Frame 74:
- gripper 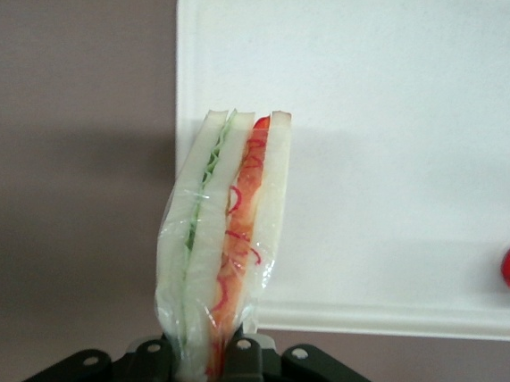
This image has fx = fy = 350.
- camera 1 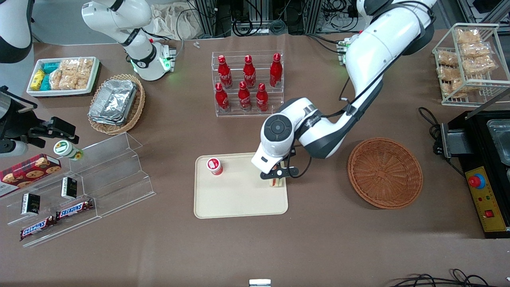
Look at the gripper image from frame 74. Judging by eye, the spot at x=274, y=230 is 15 centimeters from the camera.
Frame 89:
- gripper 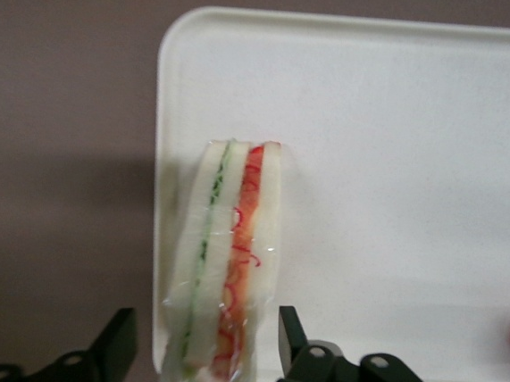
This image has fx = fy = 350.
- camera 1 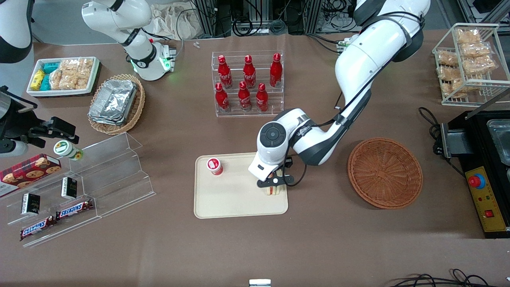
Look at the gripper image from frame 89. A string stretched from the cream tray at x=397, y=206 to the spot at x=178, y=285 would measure 16 centimeters.
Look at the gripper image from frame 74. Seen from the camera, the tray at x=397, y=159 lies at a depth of 26 centimeters.
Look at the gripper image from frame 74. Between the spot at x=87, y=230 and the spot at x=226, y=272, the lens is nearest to the spot at x=226, y=272.
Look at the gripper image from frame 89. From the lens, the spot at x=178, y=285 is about 16 centimeters away.
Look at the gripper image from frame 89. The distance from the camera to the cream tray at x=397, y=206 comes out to 24 centimeters.
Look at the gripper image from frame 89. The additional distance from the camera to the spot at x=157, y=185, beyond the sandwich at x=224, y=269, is 7 centimeters.
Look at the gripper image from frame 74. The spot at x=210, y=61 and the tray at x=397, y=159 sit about 16 centimeters from each other.
